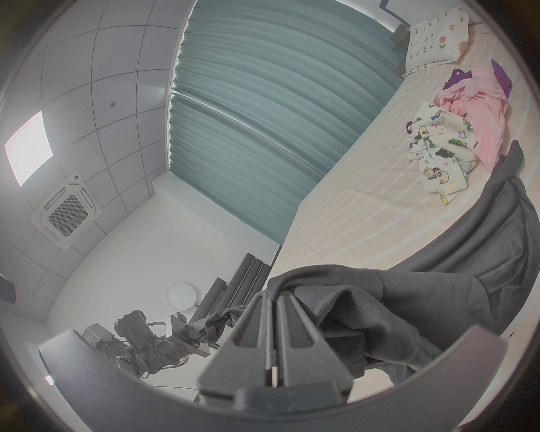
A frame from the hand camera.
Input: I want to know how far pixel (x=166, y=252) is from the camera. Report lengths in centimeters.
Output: 219.2cm
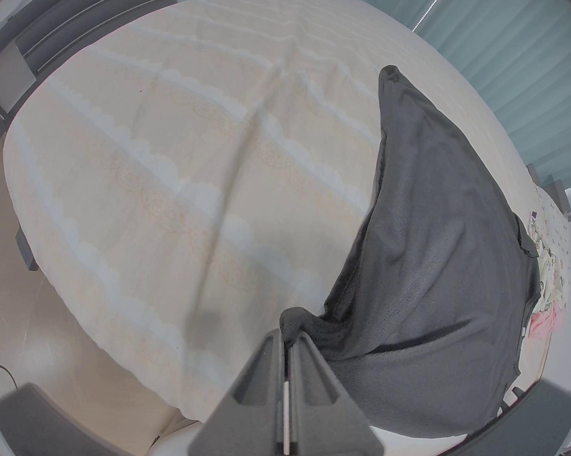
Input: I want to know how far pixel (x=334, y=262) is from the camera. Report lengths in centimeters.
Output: 12.1cm
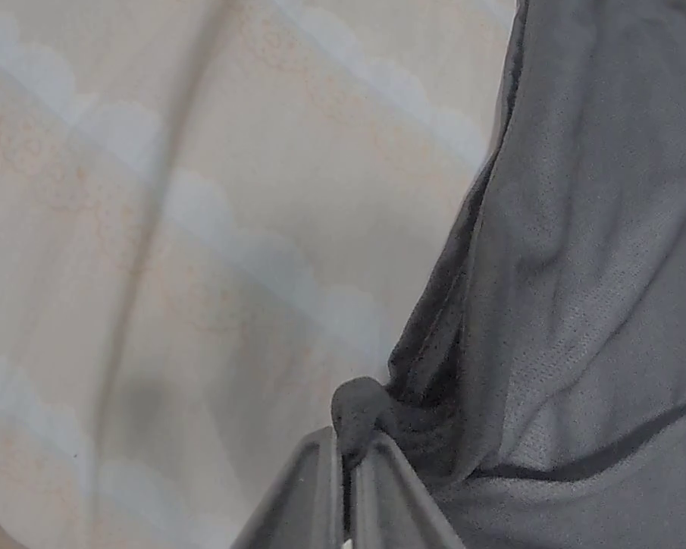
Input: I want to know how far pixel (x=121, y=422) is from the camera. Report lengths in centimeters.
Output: 9.7cm
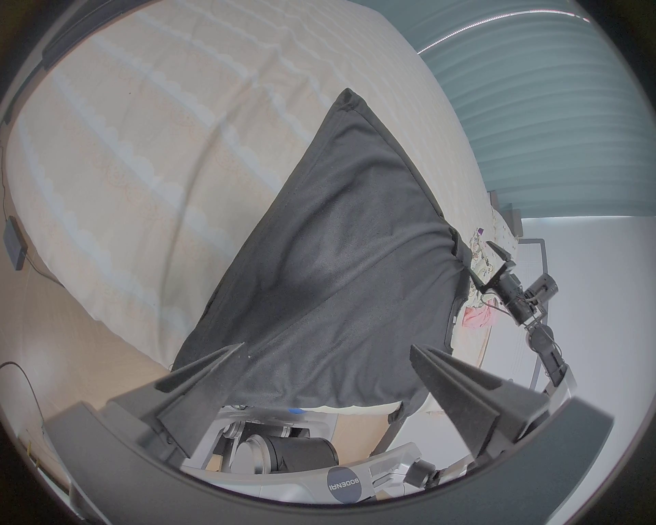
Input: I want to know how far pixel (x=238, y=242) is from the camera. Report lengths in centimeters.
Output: 14.5cm
